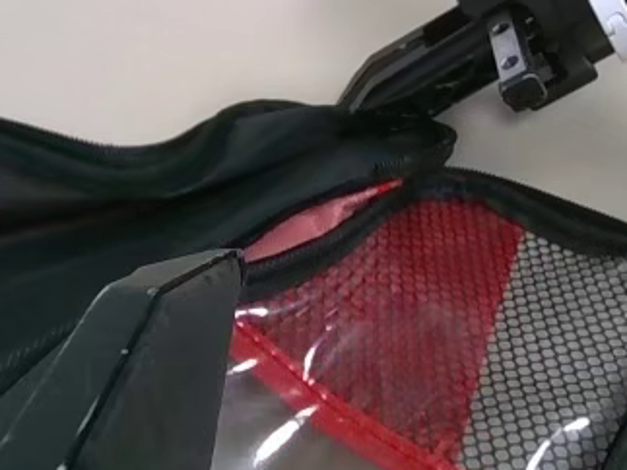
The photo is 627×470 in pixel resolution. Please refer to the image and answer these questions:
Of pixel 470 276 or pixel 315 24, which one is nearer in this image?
pixel 470 276

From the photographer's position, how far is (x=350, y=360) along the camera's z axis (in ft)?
0.781

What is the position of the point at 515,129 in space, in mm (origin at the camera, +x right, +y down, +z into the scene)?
(78, -41, 289)

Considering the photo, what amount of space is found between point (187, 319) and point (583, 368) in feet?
0.560

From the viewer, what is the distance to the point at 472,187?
26.9 centimetres

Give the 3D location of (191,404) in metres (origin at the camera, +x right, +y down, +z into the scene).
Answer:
(-0.013, 0.018, 0.085)

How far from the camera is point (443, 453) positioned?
216 millimetres

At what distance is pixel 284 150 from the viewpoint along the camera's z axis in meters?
0.288

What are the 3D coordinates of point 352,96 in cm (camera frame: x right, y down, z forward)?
(1.5, -5.3, 29.4)

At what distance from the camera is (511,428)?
0.712ft

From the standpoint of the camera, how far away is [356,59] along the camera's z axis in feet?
1.066

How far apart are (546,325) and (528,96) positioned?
0.076 meters

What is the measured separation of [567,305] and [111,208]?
158 millimetres

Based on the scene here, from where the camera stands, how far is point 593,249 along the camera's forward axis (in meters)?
0.247

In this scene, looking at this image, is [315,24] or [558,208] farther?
[315,24]

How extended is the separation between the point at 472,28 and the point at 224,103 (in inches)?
4.25

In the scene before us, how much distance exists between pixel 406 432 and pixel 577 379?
0.175 ft

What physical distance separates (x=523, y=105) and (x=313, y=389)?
0.115 m

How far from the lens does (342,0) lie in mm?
350

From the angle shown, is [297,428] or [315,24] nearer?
[297,428]

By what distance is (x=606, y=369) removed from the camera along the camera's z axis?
0.222 metres
